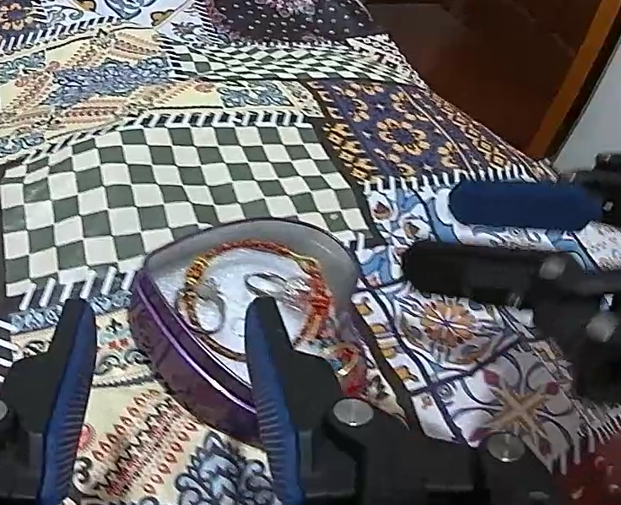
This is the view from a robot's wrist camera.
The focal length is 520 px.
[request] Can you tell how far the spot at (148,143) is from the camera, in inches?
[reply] around 11.2 in
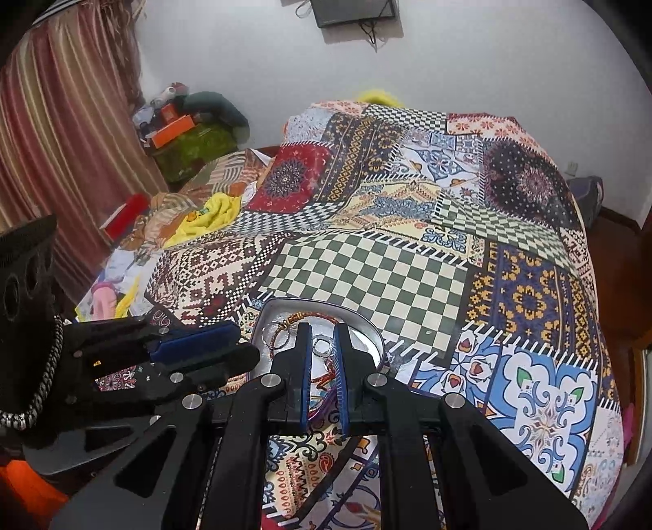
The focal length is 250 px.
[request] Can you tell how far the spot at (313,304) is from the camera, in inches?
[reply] around 7.7 in
